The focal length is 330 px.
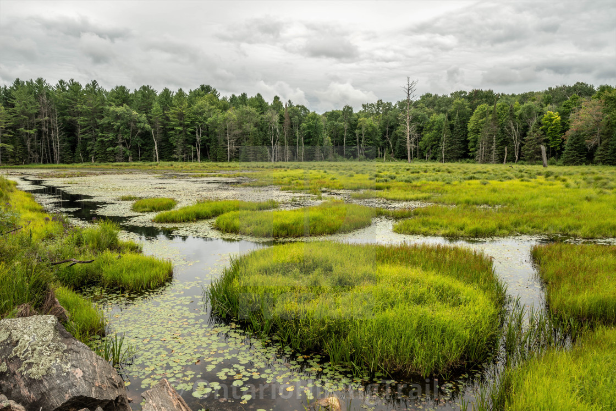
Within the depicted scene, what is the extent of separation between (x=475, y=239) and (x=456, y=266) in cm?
443

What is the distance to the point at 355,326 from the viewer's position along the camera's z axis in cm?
466

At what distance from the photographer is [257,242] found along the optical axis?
10.5 metres

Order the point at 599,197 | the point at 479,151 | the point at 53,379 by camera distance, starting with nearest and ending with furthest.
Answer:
the point at 53,379
the point at 599,197
the point at 479,151

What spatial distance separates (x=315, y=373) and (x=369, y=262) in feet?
11.1

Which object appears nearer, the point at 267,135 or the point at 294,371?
the point at 294,371

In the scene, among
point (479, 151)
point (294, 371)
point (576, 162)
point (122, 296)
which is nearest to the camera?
point (294, 371)

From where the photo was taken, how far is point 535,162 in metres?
59.8

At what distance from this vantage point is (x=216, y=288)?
20.8ft

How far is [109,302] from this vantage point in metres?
6.09

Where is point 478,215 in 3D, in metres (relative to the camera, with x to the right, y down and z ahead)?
(6.78, 0.39, 13.20)

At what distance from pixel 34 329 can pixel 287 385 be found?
2674mm

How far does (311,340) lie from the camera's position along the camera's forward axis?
4699mm

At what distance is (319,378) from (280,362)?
0.61 meters

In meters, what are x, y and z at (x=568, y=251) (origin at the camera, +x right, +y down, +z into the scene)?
(6.39, 1.13, 8.12)

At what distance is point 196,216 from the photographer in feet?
47.1

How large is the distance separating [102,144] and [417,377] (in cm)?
8509

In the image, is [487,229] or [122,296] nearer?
[122,296]

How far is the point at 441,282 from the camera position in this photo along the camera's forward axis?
19.7 ft

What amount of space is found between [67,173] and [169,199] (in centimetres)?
3919

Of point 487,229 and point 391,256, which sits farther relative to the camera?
point 487,229

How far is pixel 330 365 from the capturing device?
434cm

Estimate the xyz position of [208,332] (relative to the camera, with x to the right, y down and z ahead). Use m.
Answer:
(-1.54, 1.96, 5.13)
